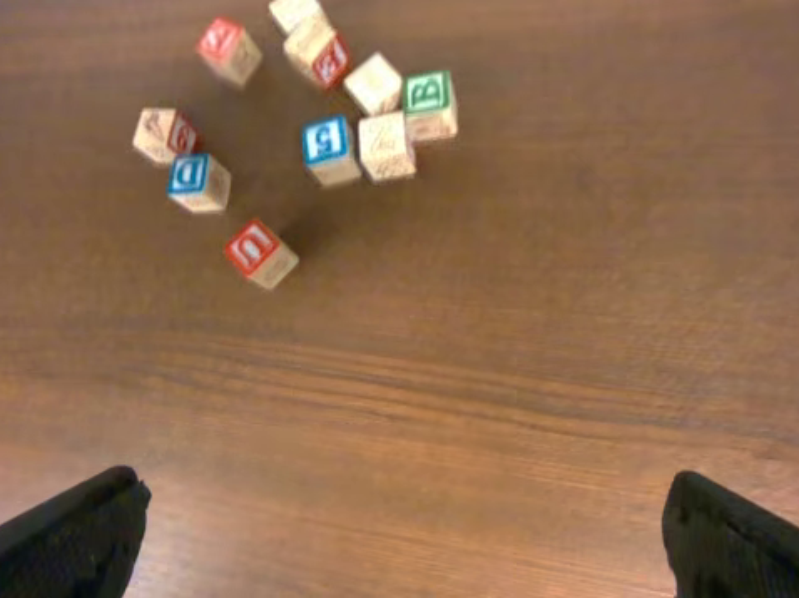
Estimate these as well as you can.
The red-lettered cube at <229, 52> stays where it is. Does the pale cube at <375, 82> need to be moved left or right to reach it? left
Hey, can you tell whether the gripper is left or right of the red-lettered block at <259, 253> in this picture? right
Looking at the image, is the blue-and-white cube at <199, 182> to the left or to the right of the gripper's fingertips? left
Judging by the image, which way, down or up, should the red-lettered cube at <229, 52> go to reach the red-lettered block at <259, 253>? down
